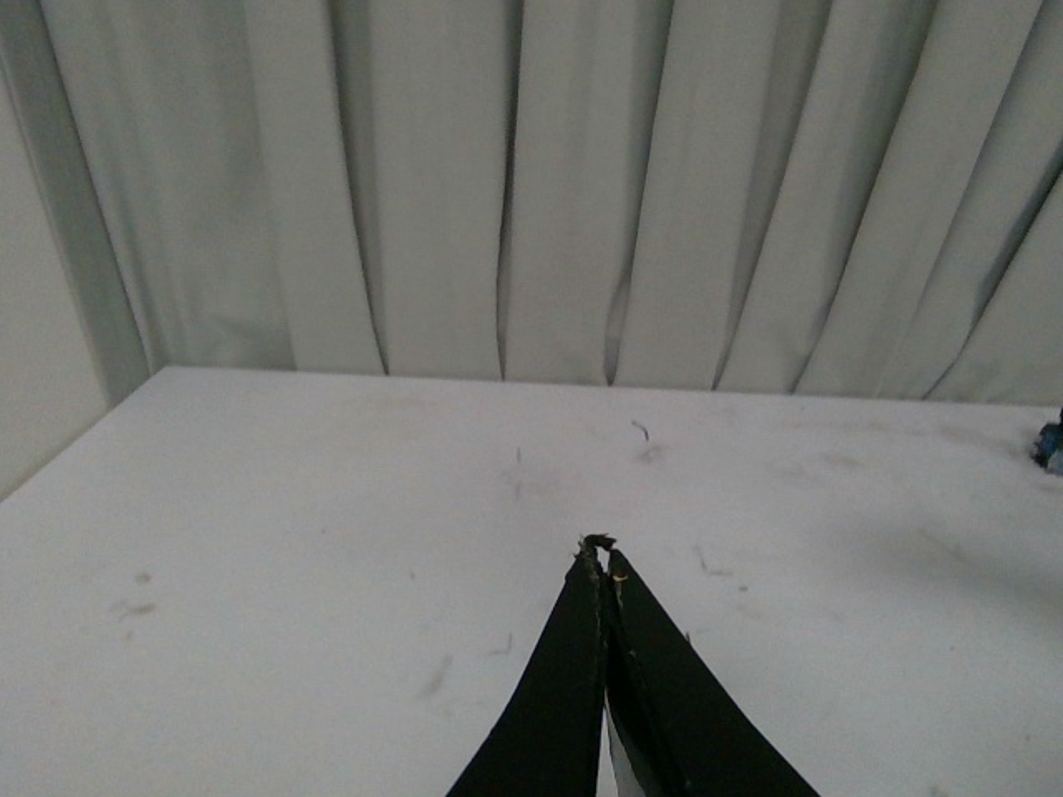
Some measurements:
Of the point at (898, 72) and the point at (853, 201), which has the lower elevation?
The point at (853, 201).
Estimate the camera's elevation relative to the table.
34.0 cm.
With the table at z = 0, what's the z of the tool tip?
27.1 cm.
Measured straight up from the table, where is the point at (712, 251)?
16.5 cm.
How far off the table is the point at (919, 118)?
28.9 cm.
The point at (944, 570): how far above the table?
0.0 cm.
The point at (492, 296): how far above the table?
10.4 cm.
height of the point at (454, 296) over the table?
10.3 cm.
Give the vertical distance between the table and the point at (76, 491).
0.0 cm.
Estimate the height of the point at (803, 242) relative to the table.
17.7 cm.
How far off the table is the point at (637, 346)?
5.7 cm.
